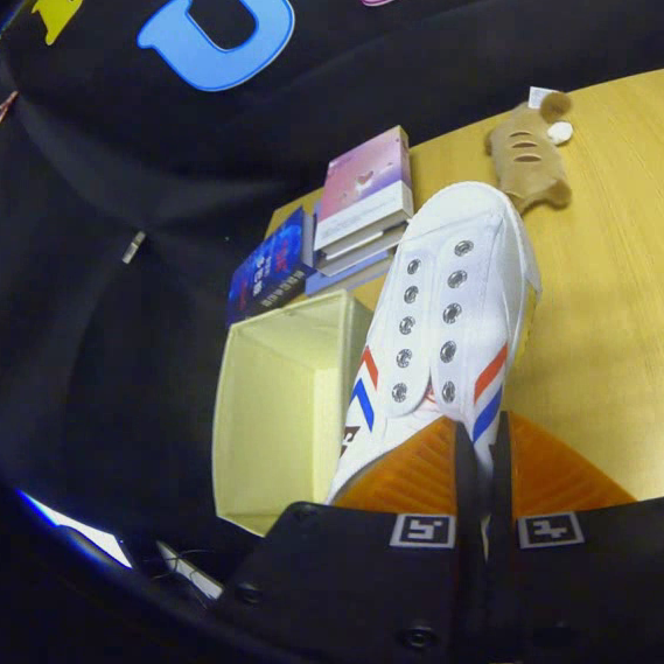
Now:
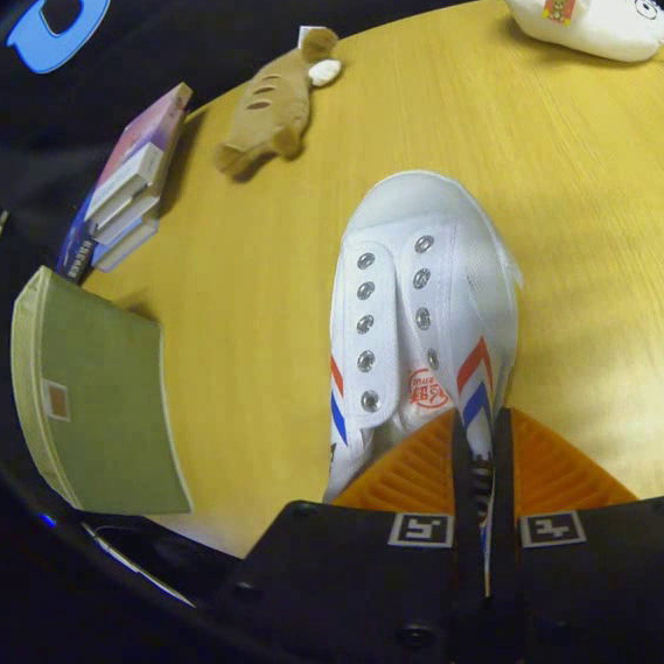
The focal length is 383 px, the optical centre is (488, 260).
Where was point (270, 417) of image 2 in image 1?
[602, 413]
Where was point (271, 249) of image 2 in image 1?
[573, 280]
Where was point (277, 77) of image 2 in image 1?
[528, 134]
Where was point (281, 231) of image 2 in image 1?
[579, 266]
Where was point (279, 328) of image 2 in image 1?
[604, 341]
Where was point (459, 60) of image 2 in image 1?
out of view
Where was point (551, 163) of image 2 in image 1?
out of view
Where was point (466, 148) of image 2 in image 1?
out of view
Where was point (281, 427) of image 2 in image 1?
[616, 419]
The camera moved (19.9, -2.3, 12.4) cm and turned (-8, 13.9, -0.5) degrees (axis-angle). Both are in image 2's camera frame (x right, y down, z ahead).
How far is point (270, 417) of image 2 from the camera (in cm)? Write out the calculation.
Same point in image 1: (602, 413)
Lens distortion: too large to triangulate
Depth by eye ≈ 24.7 cm
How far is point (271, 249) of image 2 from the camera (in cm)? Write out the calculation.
Same point in image 1: (573, 280)
Lens distortion: too large to triangulate
Depth by eye ≈ 32.6 cm
